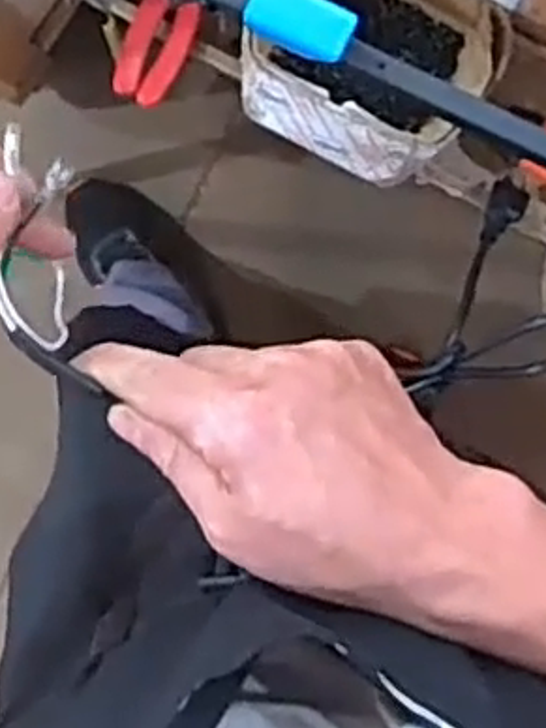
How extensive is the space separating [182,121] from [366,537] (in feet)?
3.733

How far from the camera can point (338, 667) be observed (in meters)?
0.420

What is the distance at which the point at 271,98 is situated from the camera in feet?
2.538

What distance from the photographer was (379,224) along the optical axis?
1531mm

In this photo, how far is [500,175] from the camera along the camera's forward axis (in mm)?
821

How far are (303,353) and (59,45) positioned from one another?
1.060m

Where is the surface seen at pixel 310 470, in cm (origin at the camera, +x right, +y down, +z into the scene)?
(1.3, 3.7, 41.7)

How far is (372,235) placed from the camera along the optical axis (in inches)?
60.80

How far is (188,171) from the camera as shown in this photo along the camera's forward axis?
59.48 inches

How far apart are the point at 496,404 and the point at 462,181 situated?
632 mm

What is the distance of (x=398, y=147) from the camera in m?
0.756

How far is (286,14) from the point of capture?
0.566 metres

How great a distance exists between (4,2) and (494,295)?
28.35 inches

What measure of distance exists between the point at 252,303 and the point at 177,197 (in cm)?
17.3

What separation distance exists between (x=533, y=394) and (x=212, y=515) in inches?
40.92

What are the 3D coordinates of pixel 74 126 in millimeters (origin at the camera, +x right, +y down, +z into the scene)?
(-259, -309, 1472)

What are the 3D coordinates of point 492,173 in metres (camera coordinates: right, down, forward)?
(0.159, -0.138, 0.826)

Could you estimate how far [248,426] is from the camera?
0.416m
